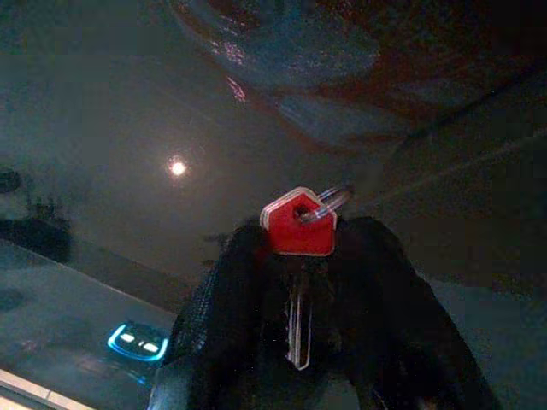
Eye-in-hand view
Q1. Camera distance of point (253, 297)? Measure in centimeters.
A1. about 7.0 cm

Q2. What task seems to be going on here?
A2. The gripper seems to be holding or picking up a key, perhaps to move it or put it in a lock.

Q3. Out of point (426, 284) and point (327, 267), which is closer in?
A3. point (426, 284)

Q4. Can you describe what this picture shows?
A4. In a dim scene, dark gripper fingers hold a key with a red head and a metal ring, with a dark glossy surface behind it and a glowing blue-edged light at the lower left.

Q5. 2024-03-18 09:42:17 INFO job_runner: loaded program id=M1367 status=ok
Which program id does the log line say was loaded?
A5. M1367

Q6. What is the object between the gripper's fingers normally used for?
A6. It is normally used for opening and closing a lock.

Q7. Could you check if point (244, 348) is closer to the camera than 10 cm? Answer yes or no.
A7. yes

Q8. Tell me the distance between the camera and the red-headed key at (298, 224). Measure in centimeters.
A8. about 9.2 cm

